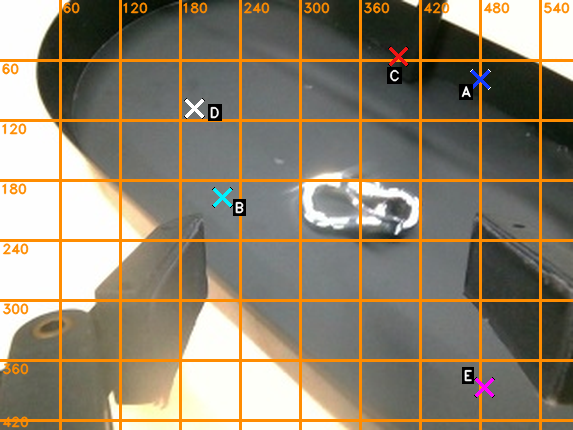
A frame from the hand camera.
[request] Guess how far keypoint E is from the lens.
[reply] about 131 millimetres
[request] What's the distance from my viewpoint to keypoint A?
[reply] about 184 millimetres
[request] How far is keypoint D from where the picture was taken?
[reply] about 194 millimetres
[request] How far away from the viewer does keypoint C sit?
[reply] about 207 millimetres
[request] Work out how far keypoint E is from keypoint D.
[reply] about 172 millimetres
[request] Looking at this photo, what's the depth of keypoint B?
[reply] about 170 millimetres
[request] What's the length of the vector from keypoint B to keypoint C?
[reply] about 123 millimetres
